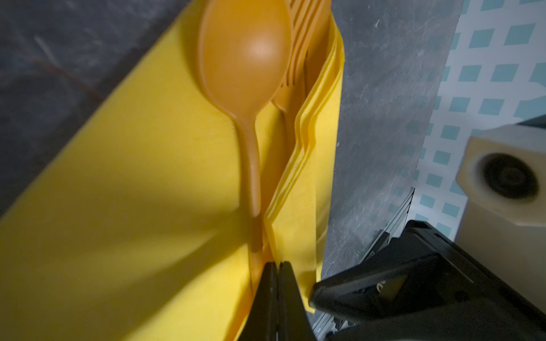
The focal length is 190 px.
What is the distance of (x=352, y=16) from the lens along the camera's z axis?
0.127 m

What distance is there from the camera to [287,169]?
9.4cm

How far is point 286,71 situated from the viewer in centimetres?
8.5

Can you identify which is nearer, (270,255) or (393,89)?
(270,255)

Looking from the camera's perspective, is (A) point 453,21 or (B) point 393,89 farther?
(A) point 453,21

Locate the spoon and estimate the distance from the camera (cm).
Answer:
[245, 56], 7.1 cm

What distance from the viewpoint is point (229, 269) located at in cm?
10.6

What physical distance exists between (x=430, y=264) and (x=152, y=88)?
16.4 cm

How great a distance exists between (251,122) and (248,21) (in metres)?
0.034

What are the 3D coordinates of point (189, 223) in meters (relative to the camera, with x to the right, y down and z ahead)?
(-0.037, 0.024, 0.083)

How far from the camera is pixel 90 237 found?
2.38 inches

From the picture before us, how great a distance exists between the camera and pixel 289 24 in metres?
0.077

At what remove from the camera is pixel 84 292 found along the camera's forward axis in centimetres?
6.3

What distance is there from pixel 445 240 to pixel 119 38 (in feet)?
0.641

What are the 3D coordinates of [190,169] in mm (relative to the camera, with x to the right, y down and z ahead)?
(-34, 2, 77)

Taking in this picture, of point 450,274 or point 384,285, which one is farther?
point 384,285

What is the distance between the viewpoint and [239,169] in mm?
91

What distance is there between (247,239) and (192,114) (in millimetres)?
70

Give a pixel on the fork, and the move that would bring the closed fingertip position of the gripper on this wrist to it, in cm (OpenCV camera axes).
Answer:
(307,32), offset (1.5, -10.8, -0.6)
